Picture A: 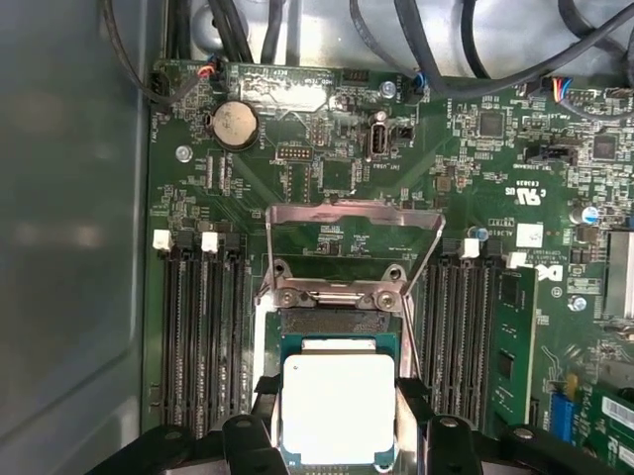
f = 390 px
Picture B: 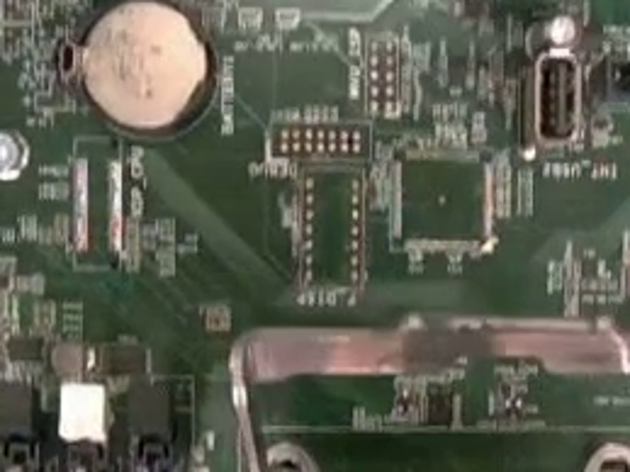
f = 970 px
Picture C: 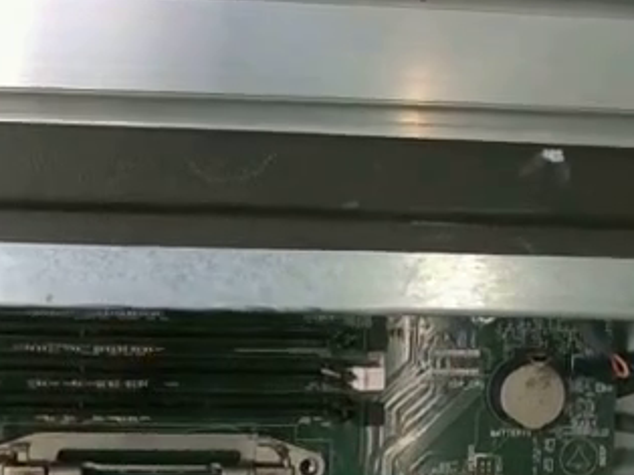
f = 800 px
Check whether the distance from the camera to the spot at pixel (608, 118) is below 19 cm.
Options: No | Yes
No
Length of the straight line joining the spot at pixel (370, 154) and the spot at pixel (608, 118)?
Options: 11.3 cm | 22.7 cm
22.7 cm
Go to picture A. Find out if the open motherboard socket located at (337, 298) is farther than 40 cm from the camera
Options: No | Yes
No
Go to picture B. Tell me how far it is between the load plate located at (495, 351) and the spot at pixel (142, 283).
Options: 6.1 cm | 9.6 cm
6.1 cm
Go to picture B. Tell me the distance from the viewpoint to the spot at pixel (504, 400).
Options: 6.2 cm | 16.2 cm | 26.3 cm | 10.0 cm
16.2 cm
